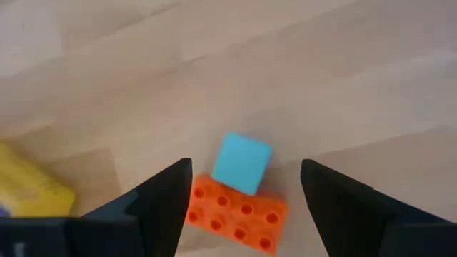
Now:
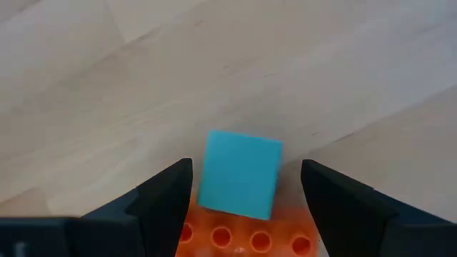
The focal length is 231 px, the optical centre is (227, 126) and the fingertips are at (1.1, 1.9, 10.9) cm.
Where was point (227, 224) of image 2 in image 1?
[227, 194]
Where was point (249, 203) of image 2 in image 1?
[243, 182]
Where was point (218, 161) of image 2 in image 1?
[229, 153]
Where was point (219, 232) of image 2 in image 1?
[221, 198]
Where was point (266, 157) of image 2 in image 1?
[260, 155]
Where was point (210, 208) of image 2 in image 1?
[218, 181]
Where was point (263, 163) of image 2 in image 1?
[257, 159]
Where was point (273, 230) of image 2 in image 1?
[256, 204]
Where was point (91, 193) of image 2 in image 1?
[144, 160]
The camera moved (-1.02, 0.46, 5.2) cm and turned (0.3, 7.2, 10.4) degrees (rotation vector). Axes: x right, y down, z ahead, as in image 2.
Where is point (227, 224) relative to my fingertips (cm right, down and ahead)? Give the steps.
Same point in image 1: (227, 194)
Lens distortion: small
With the camera's turn undone = (227, 194) rotated by (-0.3, -7.2, -10.4) degrees = (210, 197)
Disparity in y = 197 − 224 = -27 px
Pixels from centre = 197 − 126 = 71 px
Depth = (focal length × move down − pixels from centre × move ahead) ÷ disparity = (231 × 0.46 − 71 × 5.2) ÷ (-27) = (106.26 − 369.2) ÷ (-27) = -262.94 ÷ (-27) = 9.7 cm
Right of the camera = (x − centre x) × depth ÷ focal length = (227 − 227) × 9.7 ÷ 231 = 0.0 cm
Down from the camera = (y − centre y) × depth ÷ focal length = (224 − 126) × 9.7 ÷ 231 = 4.1 cm
Offset = (right, down, depth) − fingertips = (0.0, 4.1, 9.7) − (1.1, 1.9, 10.9) = (-1.1, 2.2, -1.2) cm
Between the fingers? maybe
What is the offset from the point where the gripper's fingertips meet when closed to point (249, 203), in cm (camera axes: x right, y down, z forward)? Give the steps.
Same point in image 1: (243, 182)
Lens distortion: small
With the camera's turn undone = (243, 182) rotated by (-0.3, -7.2, -10.4) degrees = (224, 182)
Disparity in x = 224 − 249 = -25 px
Pixels from centre = 224 − 227 = -3 px
Depth = (focal length × move right − pixels from centre × move ahead) ÷ disparity = (231 × (-1.02) − (-3) × 5.2) ÷ (-25) = (-235.62 − (-15.6)) ÷ (-25) = -220.02 ÷ (-25) = 8.8 cm
Right of the camera = (x − centre x) × depth ÷ focal length = (249 − 227) × 8.8 ÷ 231 = 0.8 cm
Down from the camera = (y − centre y) × depth ÷ focal length = (203 − 126) × 8.8 ÷ 231 = 2.9 cm
Offset = (right, down, depth) − fingertips = (0.8, 2.9, 8.8) − (1.1, 1.9, 10.9) = (-0.3, 1.0, -2.1) cm
Between the fingers? yes
